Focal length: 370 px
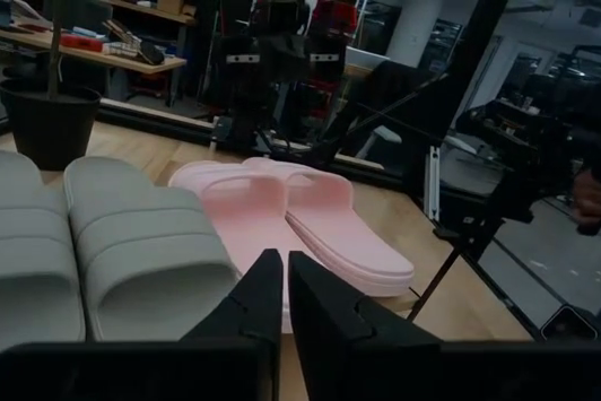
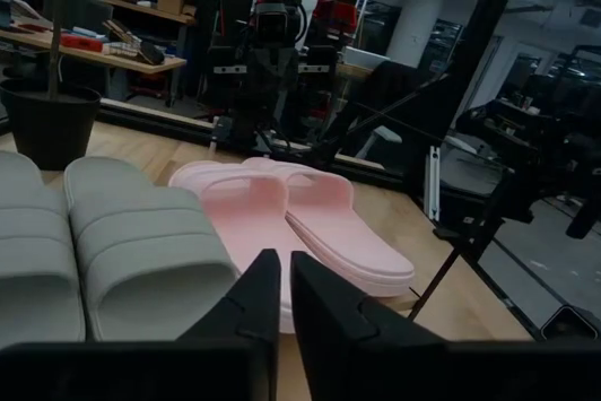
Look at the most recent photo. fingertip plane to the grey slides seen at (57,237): 84 millimeters
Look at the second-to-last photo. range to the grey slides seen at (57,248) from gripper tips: 142 millimeters
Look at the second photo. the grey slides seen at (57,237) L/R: left
